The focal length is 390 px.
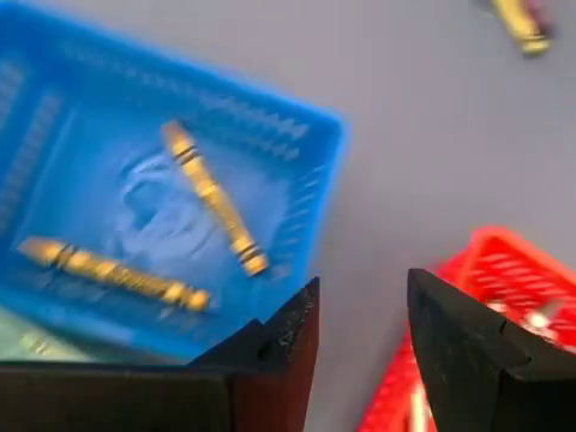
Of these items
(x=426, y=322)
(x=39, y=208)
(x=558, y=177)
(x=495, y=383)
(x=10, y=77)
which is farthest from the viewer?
(x=558, y=177)

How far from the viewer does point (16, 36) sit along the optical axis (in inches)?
6.69

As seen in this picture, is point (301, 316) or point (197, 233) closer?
point (301, 316)

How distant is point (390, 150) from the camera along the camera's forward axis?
0.751 feet

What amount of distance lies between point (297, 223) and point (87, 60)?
0.392 ft

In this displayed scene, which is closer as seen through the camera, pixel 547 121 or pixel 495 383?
pixel 495 383

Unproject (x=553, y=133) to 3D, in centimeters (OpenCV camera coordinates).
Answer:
(17.6, -5.4, 24.2)

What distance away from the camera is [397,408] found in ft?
0.51

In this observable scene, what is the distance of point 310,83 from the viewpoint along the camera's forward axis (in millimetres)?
230

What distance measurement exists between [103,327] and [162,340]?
2.1 cm

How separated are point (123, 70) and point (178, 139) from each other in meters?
0.04

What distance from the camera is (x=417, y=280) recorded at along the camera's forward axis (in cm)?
9.4

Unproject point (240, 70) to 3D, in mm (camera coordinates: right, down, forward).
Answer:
(-27, -84, 227)

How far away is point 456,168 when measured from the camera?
0.759 ft

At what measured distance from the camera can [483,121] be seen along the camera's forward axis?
238 mm

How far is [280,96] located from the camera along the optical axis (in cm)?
16.4

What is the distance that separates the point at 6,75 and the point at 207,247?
113mm

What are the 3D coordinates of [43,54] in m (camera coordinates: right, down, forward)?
(-0.109, -0.072, 0.182)

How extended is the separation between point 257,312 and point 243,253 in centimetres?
3.1

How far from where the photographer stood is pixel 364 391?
0.679 ft

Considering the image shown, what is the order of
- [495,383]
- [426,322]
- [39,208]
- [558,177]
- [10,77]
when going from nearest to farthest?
1. [495,383]
2. [426,322]
3. [10,77]
4. [39,208]
5. [558,177]

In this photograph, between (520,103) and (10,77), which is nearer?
(10,77)

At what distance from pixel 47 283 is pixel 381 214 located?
173 millimetres
